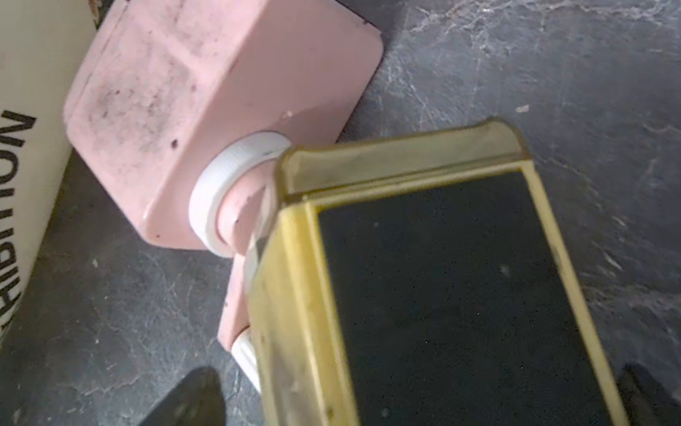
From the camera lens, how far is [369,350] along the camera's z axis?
81 mm

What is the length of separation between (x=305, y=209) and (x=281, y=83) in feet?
0.246

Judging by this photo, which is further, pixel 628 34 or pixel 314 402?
pixel 628 34

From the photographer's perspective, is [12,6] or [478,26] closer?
[478,26]

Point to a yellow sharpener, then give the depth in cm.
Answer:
[462,304], 8.4 cm

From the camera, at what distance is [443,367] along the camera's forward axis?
3.19 inches

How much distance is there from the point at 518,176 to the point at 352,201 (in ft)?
0.097

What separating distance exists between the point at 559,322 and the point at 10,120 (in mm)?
207

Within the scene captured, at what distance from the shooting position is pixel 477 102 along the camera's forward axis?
0.502 feet

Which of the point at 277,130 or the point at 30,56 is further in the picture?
the point at 30,56

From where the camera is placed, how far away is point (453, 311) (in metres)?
0.083

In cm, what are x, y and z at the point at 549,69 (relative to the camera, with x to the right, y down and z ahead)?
(5.9, -3.7, 14.1)

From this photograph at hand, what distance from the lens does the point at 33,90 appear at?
21.6 cm

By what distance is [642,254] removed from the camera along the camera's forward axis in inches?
4.90

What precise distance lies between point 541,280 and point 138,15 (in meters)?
0.132

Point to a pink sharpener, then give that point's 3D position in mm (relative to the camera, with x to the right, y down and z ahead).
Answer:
(205,79), at (-33, -32, 140)

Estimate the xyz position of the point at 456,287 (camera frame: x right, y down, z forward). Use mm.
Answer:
(18, 10, 84)

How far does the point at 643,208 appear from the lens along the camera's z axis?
124 millimetres

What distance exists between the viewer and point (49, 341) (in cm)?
26.2
